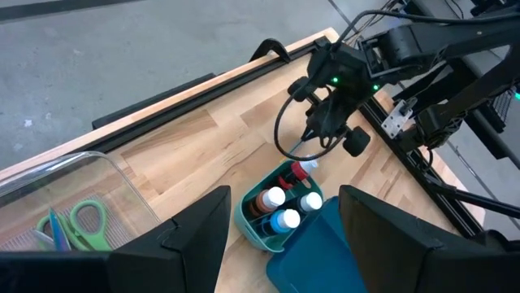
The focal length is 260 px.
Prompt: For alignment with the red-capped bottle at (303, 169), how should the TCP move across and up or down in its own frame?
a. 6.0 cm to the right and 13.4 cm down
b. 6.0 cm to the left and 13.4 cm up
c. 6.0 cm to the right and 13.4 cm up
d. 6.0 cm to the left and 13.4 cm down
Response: a.

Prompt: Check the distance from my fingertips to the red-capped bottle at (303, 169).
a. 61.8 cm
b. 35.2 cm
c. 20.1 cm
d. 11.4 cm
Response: b.

